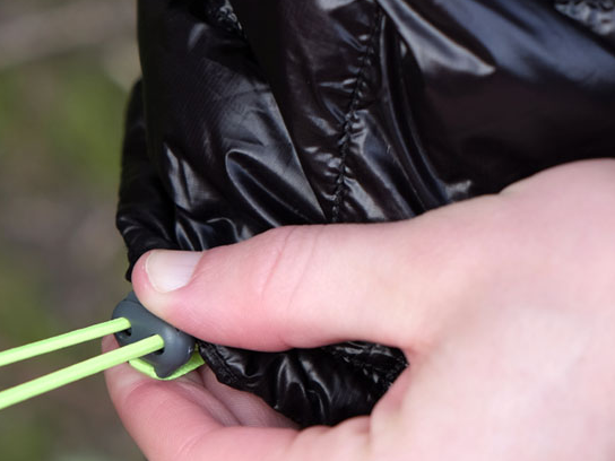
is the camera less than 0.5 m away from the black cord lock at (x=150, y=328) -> yes
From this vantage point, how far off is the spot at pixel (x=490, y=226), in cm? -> About 25.7 cm from the camera.
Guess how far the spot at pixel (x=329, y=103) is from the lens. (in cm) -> That's 28.0 cm.
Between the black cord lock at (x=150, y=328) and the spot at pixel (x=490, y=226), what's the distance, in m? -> Roughly 0.077 m in a straight line.
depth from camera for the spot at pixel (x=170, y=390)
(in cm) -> The depth is 31.2 cm.
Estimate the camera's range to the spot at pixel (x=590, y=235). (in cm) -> Close to 25.1 cm.
